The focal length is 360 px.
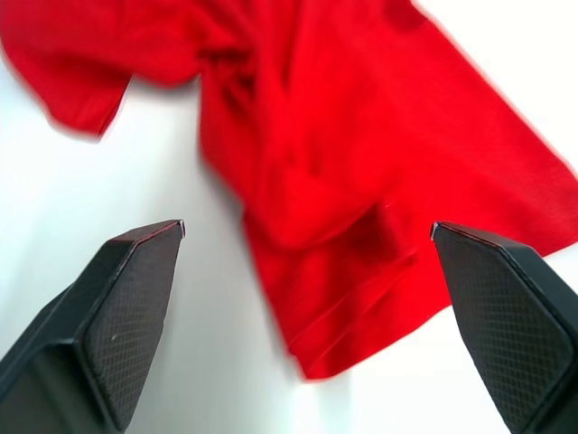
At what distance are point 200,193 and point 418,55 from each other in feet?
0.589

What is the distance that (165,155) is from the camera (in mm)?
194

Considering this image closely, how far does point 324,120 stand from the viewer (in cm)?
20.3

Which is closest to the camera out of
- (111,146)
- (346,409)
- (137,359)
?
(137,359)

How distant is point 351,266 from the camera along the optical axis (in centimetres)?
15.0

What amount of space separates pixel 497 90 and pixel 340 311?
7.66 inches

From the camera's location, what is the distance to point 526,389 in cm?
6.3

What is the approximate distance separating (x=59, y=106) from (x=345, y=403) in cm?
20.6

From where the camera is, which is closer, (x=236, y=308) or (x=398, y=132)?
(x=236, y=308)

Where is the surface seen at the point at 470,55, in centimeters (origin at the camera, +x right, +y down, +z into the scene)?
(13.7, -12.0, 26.3)

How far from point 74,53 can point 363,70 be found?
0.168 meters

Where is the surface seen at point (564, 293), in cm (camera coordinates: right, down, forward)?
(4.8, 1.4, 6.1)

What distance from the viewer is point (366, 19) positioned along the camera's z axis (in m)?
0.254

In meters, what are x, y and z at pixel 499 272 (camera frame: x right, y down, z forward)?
(0.042, 0.012, 0.070)

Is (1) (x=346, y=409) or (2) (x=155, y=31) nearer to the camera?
(1) (x=346, y=409)

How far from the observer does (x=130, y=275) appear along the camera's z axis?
0.067 metres

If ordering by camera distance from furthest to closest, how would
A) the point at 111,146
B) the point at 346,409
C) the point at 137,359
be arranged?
the point at 111,146, the point at 346,409, the point at 137,359

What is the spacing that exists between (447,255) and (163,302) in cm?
7.5

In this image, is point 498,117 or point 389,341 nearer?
point 389,341

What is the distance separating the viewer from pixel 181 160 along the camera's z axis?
0.635 feet

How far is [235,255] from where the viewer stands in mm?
168

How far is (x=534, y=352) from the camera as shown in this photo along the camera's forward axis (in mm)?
62

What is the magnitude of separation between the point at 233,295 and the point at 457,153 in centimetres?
15.1
